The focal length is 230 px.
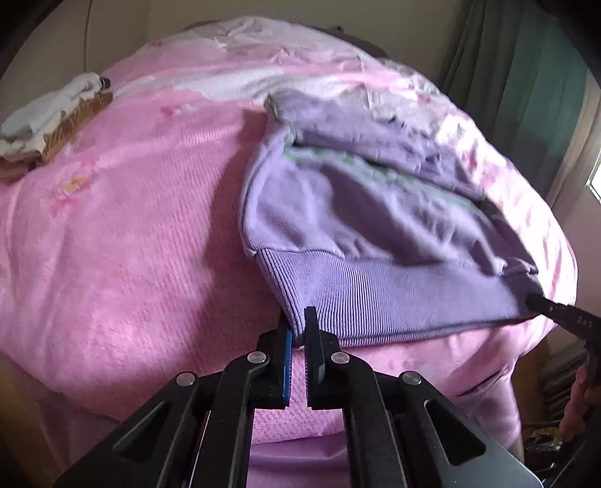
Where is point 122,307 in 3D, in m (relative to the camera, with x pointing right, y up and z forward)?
(-0.103, -0.031, 0.105)

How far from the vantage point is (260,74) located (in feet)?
1.155

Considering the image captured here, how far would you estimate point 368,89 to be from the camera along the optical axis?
0.396 metres

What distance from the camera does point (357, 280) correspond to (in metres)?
0.145

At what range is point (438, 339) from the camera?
0.491 ft

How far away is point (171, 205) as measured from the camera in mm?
145

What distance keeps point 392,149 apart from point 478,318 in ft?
0.742

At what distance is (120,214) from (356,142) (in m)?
0.248

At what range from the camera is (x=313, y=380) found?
0.066m

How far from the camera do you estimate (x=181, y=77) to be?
34.0cm

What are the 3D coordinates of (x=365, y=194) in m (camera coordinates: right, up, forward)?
(0.057, 0.050, 0.183)

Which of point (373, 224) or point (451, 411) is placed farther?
point (373, 224)

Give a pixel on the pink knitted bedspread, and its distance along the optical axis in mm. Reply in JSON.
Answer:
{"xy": [124, 233], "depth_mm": 125}

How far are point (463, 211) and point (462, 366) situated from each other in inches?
7.90

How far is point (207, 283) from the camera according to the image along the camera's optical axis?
0.128 m

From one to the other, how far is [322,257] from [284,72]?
1.454 ft

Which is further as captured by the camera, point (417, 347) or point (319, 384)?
point (417, 347)
